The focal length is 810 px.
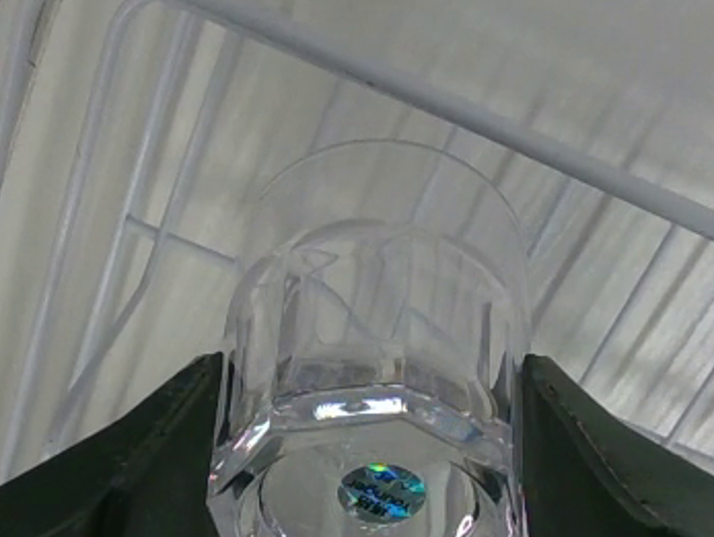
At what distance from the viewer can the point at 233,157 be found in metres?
0.233

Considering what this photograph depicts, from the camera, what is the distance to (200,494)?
0.395 ft

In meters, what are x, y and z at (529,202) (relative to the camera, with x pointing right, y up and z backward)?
(0.048, 0.018, -0.225)

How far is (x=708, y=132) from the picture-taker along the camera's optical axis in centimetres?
21.0

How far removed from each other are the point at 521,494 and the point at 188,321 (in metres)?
0.153

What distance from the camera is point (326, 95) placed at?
222 mm

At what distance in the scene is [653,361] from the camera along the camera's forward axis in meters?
0.237

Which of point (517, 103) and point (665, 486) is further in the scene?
point (517, 103)

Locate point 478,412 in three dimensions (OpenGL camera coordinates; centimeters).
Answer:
(1.8, -2.2, -12.0)

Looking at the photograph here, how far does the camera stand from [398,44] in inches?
8.41

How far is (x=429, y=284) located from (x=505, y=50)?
9.9 cm

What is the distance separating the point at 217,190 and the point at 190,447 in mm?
132

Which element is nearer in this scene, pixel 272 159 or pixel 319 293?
pixel 319 293

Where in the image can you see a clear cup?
(373, 295)

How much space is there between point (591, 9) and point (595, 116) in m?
0.027

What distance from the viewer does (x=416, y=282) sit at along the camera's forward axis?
13.5 centimetres

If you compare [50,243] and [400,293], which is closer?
[400,293]

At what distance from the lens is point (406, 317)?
0.423 feet
